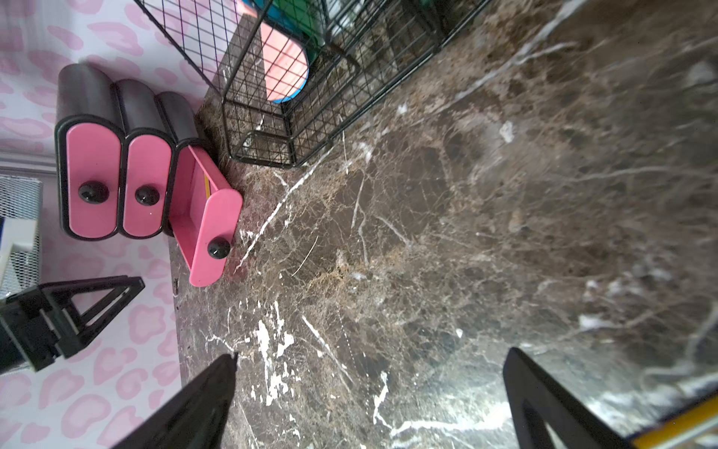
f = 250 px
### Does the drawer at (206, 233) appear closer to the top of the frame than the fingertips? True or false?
true

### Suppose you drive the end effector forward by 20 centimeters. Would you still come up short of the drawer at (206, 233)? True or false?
true

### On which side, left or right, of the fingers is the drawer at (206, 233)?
left

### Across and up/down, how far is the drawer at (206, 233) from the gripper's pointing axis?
left: 22.6 centimeters and down: 8.8 centimeters

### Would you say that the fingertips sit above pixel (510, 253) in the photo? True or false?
false

